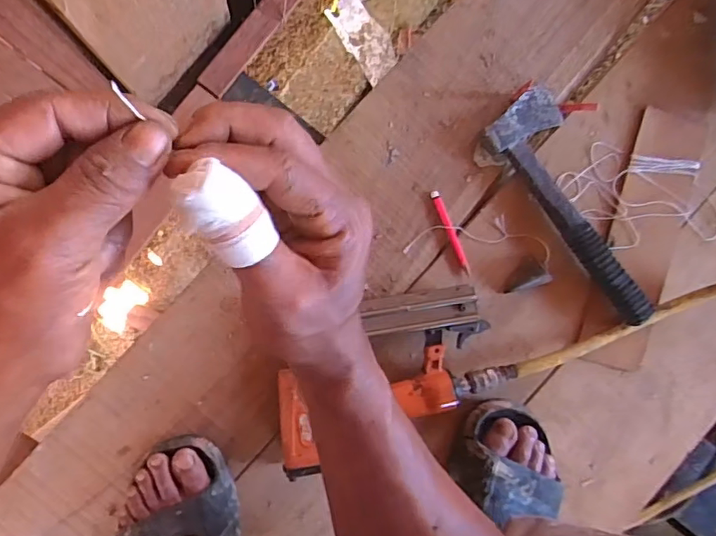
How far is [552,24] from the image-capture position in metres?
0.625

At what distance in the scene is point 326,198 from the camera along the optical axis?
0.228 meters

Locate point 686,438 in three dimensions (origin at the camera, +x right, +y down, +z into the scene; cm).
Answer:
(39.2, 20.4, 68.5)

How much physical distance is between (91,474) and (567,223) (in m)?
0.592

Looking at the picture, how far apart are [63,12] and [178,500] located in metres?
0.464

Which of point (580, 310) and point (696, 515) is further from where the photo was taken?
point (696, 515)

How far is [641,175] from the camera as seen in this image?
2.075ft

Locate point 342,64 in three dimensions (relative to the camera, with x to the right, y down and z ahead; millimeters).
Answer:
(-48, -565, 1438)

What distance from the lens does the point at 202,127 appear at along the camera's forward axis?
0.216 metres

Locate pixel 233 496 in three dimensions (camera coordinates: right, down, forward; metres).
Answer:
(-0.136, 0.245, 0.569)

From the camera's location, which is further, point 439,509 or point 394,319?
point 394,319

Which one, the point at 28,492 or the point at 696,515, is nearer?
the point at 28,492

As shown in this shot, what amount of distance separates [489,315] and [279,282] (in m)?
0.435

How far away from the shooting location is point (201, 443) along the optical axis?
21.75 inches

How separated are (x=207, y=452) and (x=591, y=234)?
48.0 centimetres

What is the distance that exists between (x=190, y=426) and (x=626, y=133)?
1.976 ft

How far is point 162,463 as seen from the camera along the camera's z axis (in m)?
0.545

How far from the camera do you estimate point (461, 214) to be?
2.040 ft

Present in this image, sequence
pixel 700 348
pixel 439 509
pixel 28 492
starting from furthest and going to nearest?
pixel 700 348, pixel 28 492, pixel 439 509

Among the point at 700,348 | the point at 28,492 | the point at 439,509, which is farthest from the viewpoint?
the point at 700,348

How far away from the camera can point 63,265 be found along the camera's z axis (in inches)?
7.04

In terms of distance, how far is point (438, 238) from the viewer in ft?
2.012

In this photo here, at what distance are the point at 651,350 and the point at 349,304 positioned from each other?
549 mm
